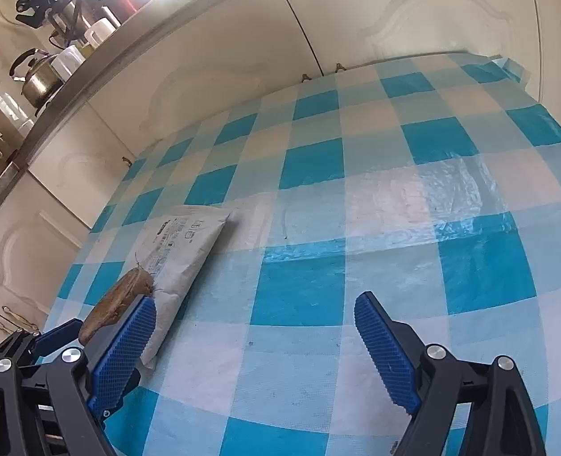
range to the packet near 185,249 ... 20 centimetres
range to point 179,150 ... 38 centimetres
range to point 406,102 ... 23 centimetres
